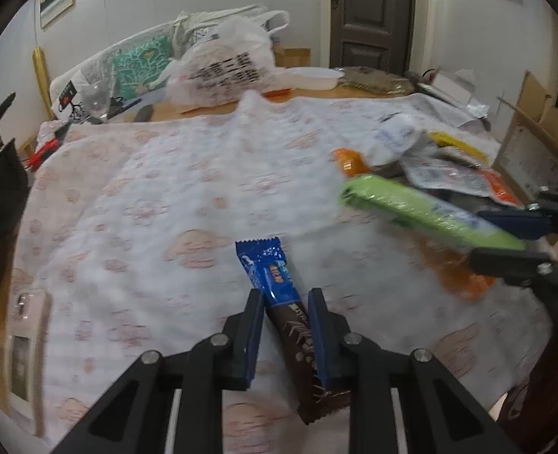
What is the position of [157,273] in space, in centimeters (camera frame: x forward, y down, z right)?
(14.5, 3.2, -8.5)

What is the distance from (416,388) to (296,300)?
0.257ft

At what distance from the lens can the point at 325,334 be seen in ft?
0.267

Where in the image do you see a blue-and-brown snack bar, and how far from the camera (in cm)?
(271, 270), 13.5 cm

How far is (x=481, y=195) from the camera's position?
127 mm

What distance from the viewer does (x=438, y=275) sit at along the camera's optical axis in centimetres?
13.7

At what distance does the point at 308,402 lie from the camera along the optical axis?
84mm

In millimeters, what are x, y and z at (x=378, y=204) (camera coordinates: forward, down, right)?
(128, -13, 58)

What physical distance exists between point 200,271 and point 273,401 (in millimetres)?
92

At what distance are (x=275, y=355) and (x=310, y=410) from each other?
0.037 meters

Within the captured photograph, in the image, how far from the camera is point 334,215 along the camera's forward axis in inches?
7.18

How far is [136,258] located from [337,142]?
9.04 inches

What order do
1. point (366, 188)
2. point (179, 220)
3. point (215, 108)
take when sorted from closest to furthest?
point (366, 188) < point (179, 220) < point (215, 108)

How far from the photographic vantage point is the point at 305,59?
83.9cm

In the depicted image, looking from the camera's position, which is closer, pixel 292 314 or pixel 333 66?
pixel 292 314

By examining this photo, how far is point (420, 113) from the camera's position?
377 mm

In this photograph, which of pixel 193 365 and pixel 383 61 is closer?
pixel 193 365

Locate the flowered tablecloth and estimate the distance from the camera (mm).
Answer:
(171, 190), 217 mm

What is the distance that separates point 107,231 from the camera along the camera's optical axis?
0.561ft
